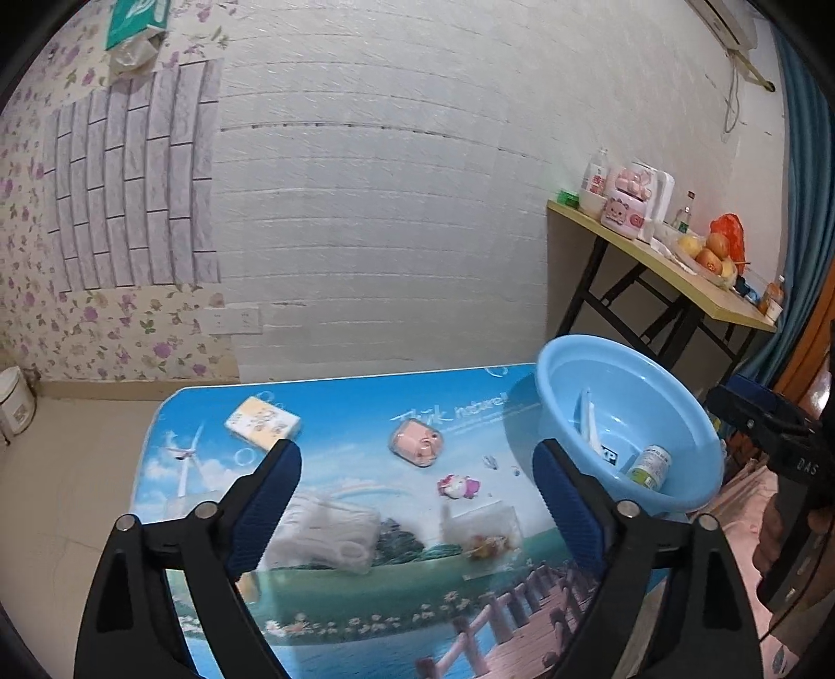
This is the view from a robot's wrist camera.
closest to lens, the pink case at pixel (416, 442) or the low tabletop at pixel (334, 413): The pink case.
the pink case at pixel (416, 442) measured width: 4.7 centimeters.
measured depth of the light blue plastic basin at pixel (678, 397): 31.5 centimeters.
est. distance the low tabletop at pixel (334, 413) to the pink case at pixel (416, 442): 10.0 centimeters.
